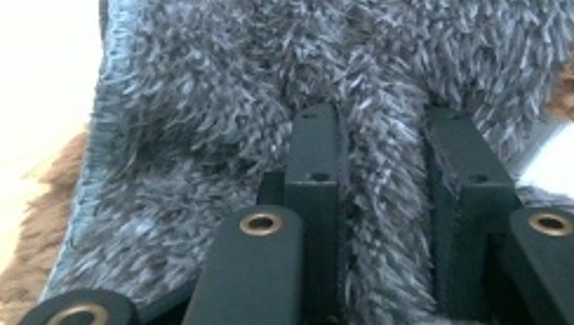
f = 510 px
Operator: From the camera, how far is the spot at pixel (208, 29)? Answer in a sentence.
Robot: The spot at pixel (208, 29) sits about 12.7 centimeters away.
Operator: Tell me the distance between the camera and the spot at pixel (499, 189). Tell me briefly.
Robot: About 7.8 centimeters.
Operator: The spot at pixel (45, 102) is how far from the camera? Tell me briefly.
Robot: Roughly 26.6 centimeters.
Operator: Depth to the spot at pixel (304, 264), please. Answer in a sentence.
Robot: That's 7.2 centimeters.
